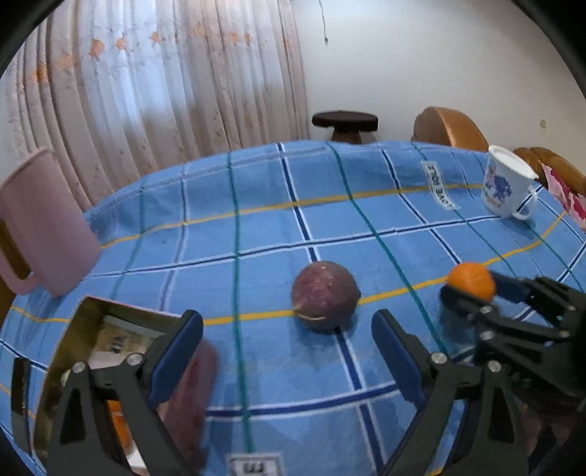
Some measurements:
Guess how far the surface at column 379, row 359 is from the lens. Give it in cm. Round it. 14
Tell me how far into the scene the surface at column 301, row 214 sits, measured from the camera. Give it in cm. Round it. 28
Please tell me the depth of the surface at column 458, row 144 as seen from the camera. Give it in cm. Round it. 82
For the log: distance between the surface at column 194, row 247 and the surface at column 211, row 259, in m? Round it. 0.04
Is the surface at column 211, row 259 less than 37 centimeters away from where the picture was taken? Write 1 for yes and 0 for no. 1
